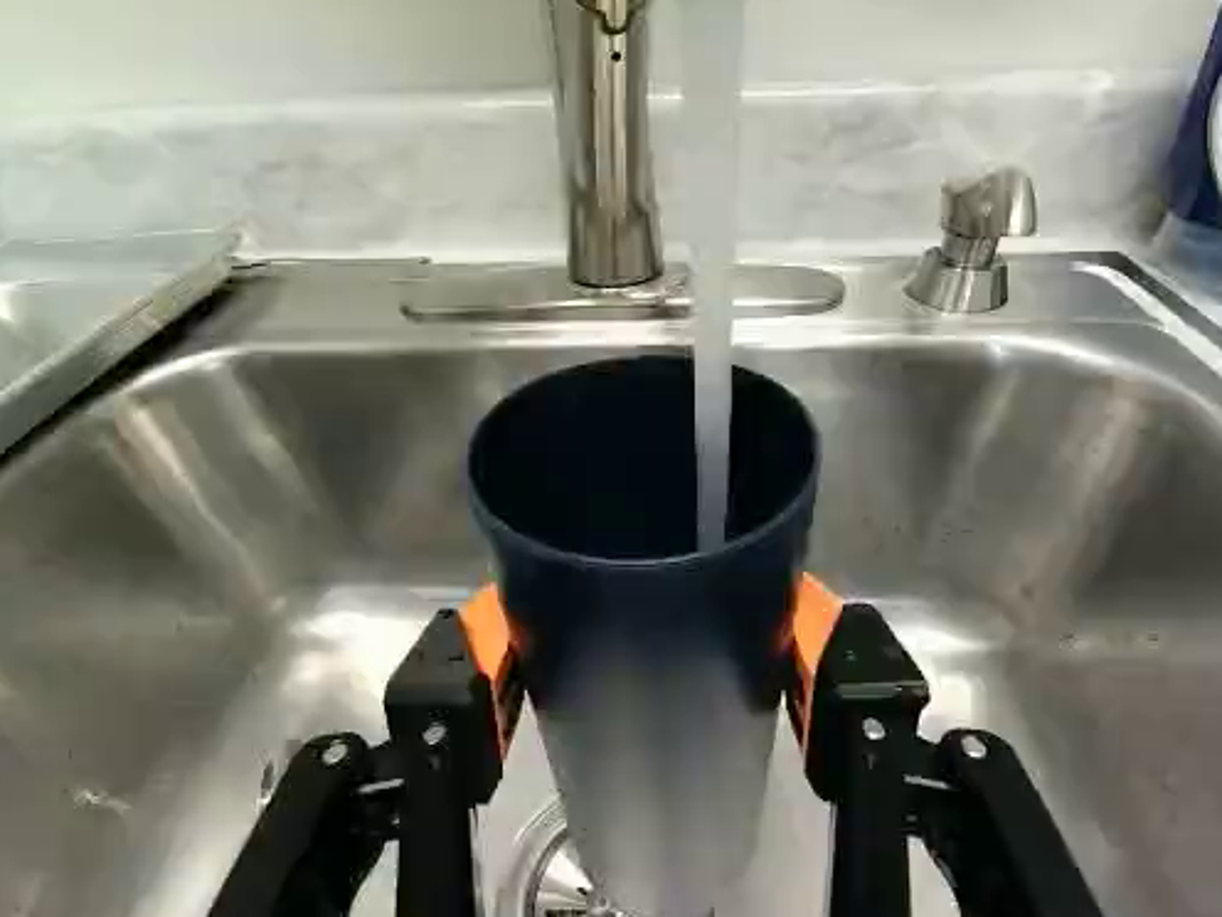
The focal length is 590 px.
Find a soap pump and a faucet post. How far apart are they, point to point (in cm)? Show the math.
Soap pump: at (971, 235), depth ≈ 30.4 cm
Faucet post: at (602, 134), depth ≈ 26.5 cm
Gap across the image ≈ 19.1 cm
Depth gap = 30.4 - 26.5 = 3.9 cm
Distance = √(gap across the image² + depth gap²) = √(19.1² + 3.9²) = 19.5 cm
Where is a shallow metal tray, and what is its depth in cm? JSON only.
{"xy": [23, 329], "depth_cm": 40.0}
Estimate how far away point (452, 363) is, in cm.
33.4
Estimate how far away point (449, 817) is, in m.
0.106
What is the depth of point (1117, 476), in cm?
29.0
